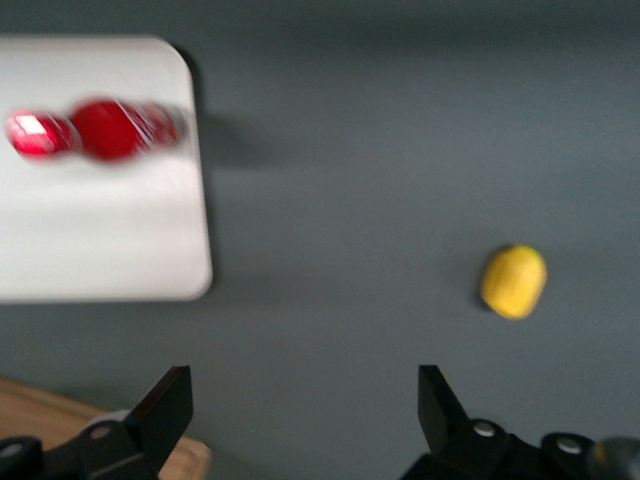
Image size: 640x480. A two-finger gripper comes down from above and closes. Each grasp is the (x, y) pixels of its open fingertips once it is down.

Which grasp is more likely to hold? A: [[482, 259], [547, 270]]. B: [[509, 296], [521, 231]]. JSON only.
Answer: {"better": "A", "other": "finger_hits_object"}

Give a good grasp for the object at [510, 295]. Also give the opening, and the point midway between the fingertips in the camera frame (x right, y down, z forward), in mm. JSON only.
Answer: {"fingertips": [[491, 311], [529, 242]], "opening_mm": 90, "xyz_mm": [209, 42, 432]}

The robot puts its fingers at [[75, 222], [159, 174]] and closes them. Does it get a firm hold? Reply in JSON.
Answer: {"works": false, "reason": "misses"}

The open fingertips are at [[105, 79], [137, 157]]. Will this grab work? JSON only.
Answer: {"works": false, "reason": "misses"}

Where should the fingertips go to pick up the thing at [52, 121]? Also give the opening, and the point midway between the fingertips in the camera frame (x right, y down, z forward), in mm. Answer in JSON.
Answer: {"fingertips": [[67, 93], [86, 172]], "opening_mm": 50, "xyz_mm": [-160, -69, 246]}

